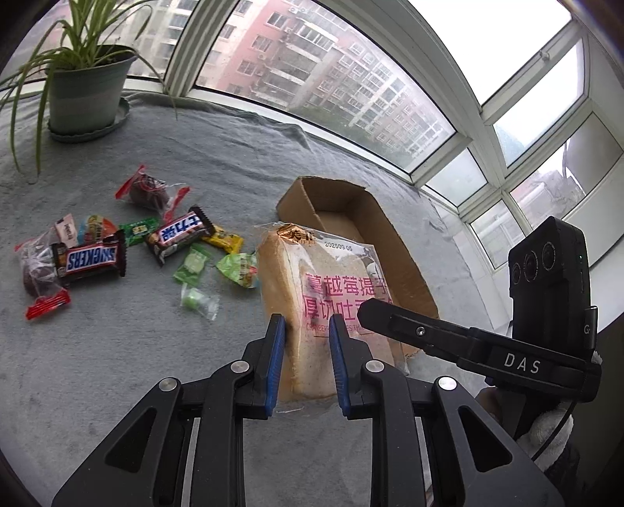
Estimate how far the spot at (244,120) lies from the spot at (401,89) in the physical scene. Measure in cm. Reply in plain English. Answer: Roughly 44.5 centimetres.
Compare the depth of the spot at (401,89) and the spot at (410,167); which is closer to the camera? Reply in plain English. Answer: Should be the spot at (401,89).
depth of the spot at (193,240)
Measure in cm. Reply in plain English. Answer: Its depth is about 22.9 centimetres.
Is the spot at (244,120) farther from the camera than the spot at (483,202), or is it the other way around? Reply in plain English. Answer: The spot at (483,202), by depth.
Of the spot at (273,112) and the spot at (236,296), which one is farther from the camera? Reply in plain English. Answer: Looks like the spot at (273,112).
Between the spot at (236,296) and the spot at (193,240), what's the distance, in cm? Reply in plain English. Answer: About 7.4 centimetres.
